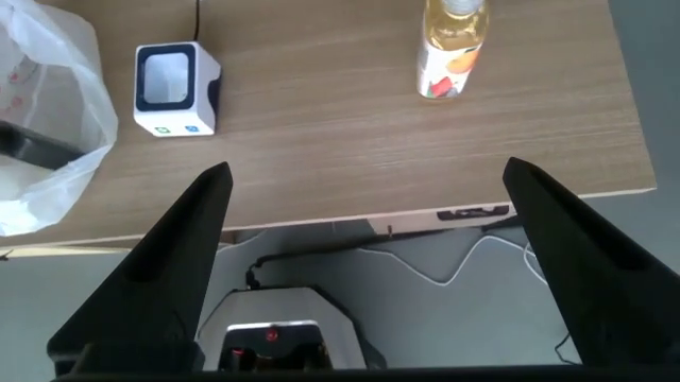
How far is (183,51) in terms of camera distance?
46.4 cm

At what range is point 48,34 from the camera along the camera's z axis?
19.30 inches

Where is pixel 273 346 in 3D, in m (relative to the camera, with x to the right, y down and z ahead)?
(-0.188, 0.436, 0.965)

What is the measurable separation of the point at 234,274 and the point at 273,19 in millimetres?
910

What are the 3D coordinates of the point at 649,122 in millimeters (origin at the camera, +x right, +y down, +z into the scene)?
(1026, -228, 1145)

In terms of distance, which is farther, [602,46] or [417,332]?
[417,332]

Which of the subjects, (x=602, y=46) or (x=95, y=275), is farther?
(x=95, y=275)

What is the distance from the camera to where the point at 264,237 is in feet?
4.015

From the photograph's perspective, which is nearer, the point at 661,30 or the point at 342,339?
the point at 342,339

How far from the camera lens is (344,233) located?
1195mm

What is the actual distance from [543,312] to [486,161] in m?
0.875

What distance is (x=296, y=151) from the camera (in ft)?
1.582

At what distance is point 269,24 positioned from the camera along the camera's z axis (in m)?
0.535

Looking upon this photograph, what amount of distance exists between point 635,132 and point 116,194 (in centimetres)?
70.8

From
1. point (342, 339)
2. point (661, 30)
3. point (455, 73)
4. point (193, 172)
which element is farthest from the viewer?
point (661, 30)

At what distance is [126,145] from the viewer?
523mm

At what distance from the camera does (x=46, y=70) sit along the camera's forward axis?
1.866 feet

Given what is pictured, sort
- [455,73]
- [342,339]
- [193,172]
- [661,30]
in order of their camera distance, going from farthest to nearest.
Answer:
[661,30], [342,339], [193,172], [455,73]

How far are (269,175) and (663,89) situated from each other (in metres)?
1.404

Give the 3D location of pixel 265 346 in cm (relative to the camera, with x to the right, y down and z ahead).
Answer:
(-21.2, 43.6, 96.5)

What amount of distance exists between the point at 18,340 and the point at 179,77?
1.404 meters

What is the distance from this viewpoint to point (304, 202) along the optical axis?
0.463 m

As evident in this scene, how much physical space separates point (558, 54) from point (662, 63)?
1.106 m
